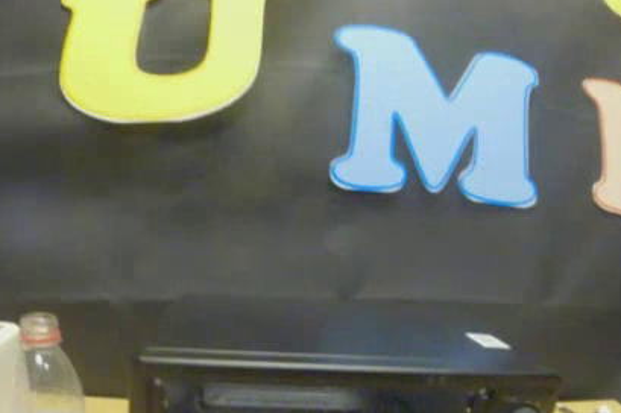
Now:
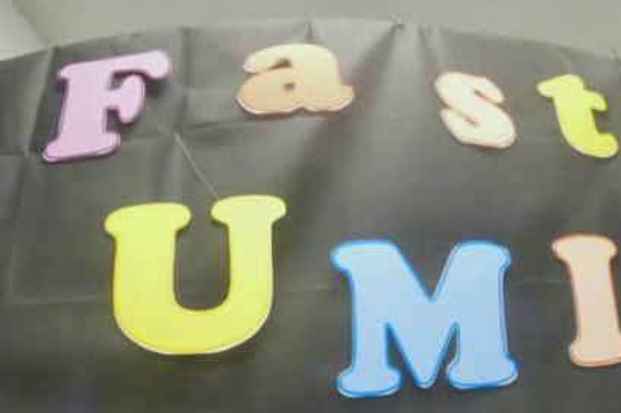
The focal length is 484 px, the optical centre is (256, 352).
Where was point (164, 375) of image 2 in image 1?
[115, 156]
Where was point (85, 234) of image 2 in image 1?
[37, 13]
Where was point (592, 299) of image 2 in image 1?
[620, 146]
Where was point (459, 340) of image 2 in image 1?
[476, 147]
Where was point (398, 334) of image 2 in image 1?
[407, 127]
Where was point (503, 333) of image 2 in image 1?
[525, 151]
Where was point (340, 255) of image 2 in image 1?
[345, 36]
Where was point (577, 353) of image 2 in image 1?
[601, 194]
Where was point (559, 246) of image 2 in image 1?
[590, 85]
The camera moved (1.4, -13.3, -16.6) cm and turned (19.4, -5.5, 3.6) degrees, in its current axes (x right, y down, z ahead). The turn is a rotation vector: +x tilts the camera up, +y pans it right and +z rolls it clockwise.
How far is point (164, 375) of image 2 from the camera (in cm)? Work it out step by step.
Same point in image 1: (115, 156)
Lens distortion: too large to triangulate
Depth by eye ≈ 90.3 cm
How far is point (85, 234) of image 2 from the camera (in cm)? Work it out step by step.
Same point in image 1: (37, 13)
Lens distortion: too large to triangulate
Depth by eye ≈ 94.1 cm
